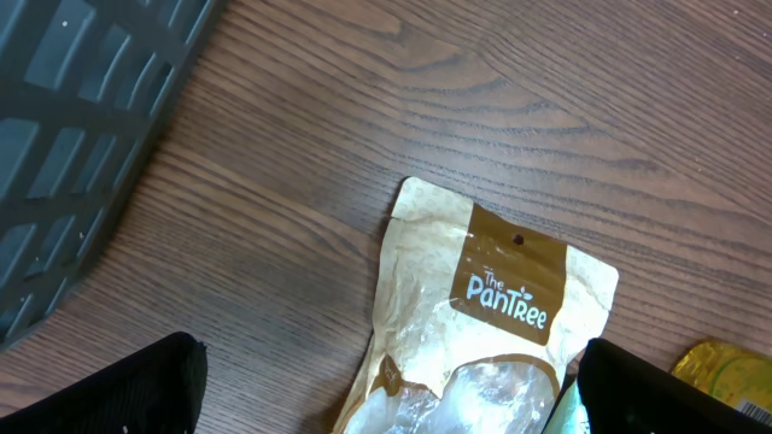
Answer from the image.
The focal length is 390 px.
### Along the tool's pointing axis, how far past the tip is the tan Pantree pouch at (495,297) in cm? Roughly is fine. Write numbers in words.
Ten centimetres.

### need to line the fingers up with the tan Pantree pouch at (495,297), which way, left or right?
Right.

